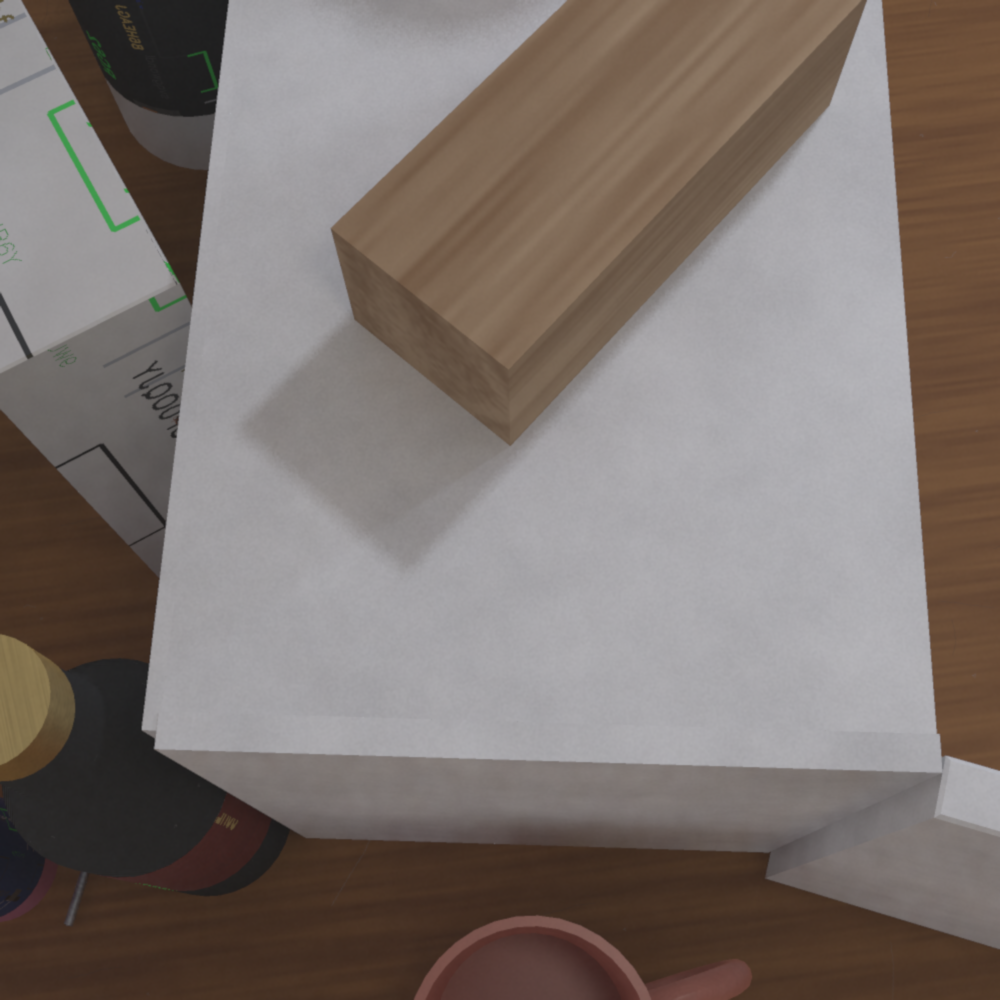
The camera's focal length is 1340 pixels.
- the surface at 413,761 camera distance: 0.303 meters
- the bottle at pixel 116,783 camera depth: 0.341 meters
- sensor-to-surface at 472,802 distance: 0.376 meters
